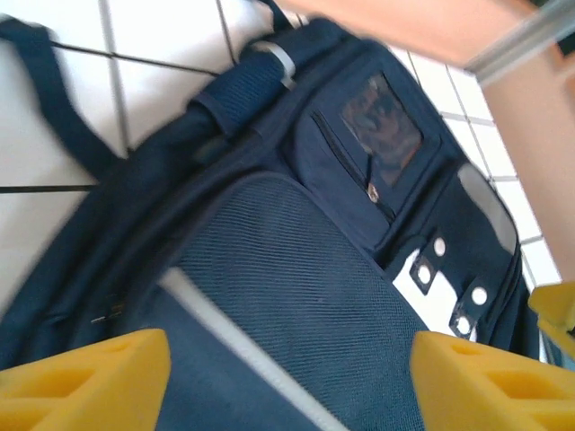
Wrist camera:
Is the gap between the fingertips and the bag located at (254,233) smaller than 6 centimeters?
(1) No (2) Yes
1
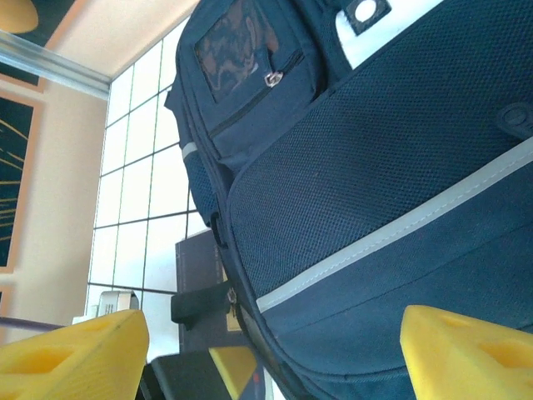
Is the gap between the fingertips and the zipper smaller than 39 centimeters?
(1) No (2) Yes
2
